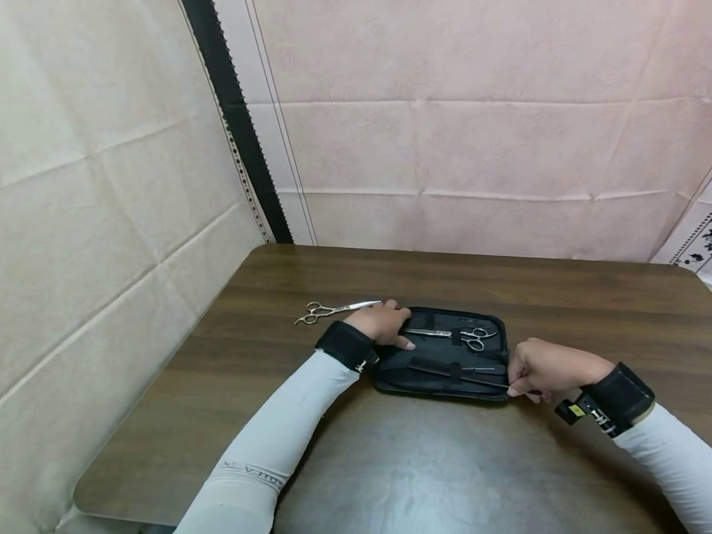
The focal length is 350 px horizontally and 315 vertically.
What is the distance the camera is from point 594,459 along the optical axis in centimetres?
42.7

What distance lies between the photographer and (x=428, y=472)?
440 mm

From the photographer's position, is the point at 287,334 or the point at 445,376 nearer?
the point at 445,376

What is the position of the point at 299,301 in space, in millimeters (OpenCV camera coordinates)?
(-111, 77, 717)

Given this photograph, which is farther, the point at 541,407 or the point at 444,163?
the point at 444,163

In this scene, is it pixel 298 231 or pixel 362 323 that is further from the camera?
pixel 298 231

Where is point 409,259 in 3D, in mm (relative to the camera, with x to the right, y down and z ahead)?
(126, -20, 816)

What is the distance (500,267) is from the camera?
76.3cm

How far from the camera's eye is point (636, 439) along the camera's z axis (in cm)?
35.6

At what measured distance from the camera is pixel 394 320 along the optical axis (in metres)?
0.546

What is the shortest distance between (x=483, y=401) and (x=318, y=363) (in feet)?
0.814

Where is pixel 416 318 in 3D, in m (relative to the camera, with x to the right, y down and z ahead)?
(0.112, 0.106, 0.648)

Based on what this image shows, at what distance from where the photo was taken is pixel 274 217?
32.70 inches

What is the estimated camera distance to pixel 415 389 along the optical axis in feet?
1.721

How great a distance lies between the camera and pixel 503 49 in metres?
0.506

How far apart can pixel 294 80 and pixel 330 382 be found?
53.7 centimetres

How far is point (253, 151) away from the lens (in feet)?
2.335

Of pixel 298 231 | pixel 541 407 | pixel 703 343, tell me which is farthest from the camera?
pixel 298 231

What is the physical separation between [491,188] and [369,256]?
32.4 cm

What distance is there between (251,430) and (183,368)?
0.241m

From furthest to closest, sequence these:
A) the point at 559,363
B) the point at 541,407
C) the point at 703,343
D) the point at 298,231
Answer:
the point at 298,231
the point at 703,343
the point at 541,407
the point at 559,363

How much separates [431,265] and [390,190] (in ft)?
0.672

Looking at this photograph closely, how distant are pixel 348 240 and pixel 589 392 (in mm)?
590
